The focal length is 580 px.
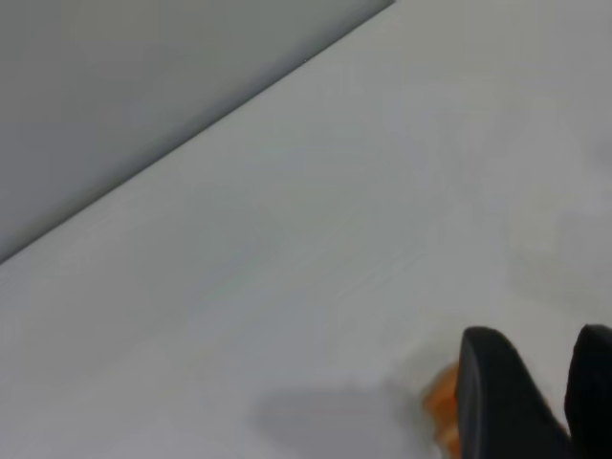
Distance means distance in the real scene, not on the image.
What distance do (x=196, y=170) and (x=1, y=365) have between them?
187mm

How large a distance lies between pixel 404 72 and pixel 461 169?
0.093 meters

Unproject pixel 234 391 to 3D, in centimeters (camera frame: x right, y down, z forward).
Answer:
(-4.9, 9.8, 36.9)

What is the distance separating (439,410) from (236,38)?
277 millimetres

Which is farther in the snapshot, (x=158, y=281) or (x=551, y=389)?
(x=158, y=281)

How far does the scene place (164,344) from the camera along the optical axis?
0.388 m

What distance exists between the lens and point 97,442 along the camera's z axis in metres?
0.368

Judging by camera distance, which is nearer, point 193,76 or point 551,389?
point 551,389

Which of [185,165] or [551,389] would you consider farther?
[185,165]

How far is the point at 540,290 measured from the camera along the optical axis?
0.368 meters

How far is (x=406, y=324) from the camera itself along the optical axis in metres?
0.371

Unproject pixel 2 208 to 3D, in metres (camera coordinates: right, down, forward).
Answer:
(-0.212, -0.019, 0.404)

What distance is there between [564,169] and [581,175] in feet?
0.037

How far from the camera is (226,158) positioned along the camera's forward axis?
437 mm

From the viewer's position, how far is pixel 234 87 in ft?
1.473

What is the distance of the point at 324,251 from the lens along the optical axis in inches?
15.67

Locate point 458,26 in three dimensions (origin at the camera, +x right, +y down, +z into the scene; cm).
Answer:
(11.2, -16.1, 45.2)

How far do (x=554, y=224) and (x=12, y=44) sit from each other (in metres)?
0.336

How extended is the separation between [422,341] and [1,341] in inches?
11.13

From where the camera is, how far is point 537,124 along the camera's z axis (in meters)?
0.412

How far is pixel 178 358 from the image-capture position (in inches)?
15.09
